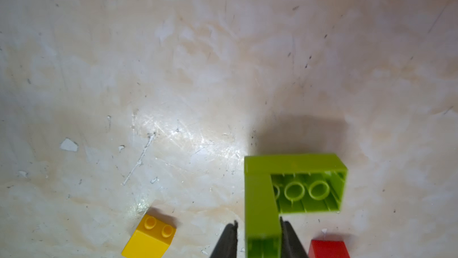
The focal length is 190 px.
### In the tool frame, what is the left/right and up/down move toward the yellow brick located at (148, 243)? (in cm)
9.4 cm to the left, 7.2 cm down.

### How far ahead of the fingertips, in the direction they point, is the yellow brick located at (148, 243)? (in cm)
4.1 cm.

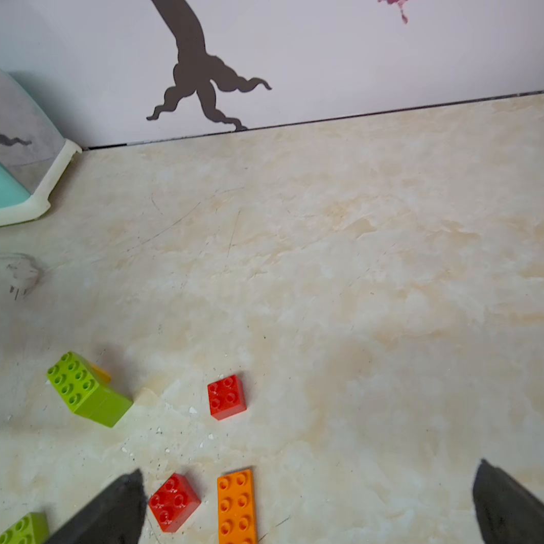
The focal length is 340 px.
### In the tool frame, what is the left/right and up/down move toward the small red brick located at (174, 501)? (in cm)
11.9 cm to the left, 20.0 cm down.

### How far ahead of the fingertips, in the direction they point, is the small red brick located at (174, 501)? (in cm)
13.2 cm.

